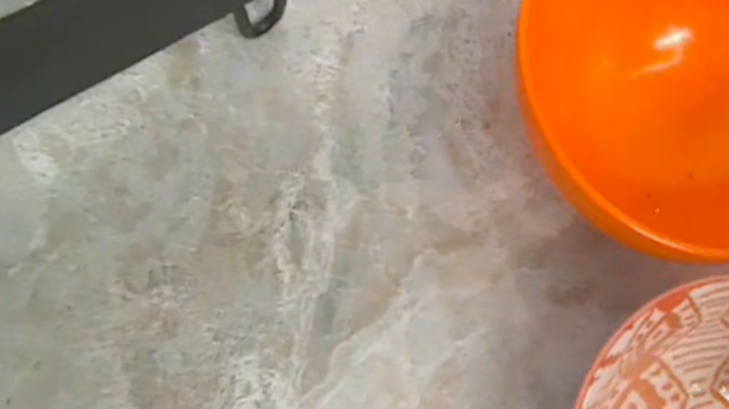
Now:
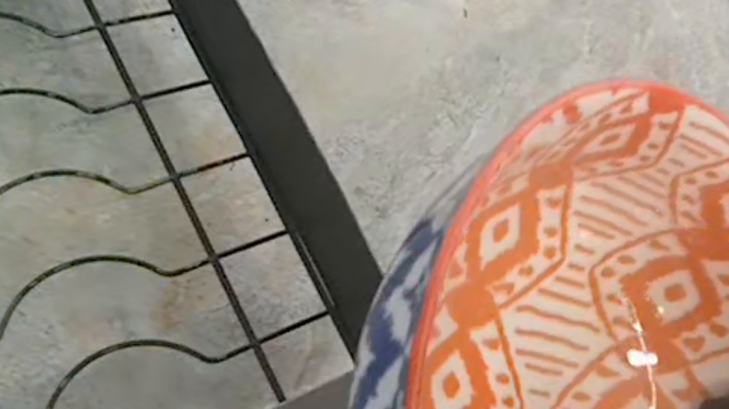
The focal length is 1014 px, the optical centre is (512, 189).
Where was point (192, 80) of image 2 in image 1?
out of view
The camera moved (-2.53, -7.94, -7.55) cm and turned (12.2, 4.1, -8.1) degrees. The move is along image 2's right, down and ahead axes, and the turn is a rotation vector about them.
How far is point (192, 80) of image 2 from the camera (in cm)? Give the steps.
Match in image 1: out of view, so can't triangulate
Estimated depth ≈ 42.9 cm
